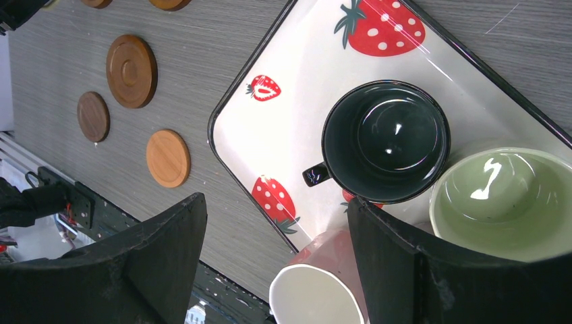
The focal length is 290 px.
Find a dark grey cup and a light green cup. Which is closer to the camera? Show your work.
Dark grey cup: pixel (386, 135), depth: about 28.7 cm
Light green cup: pixel (501, 207), depth: about 25.0 cm
Compare the depths: 25.0 < 28.7
Closer: light green cup
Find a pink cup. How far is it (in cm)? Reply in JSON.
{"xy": [316, 291], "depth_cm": 24.8}
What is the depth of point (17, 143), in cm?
69.4
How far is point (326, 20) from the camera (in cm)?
29.8
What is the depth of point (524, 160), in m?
0.239
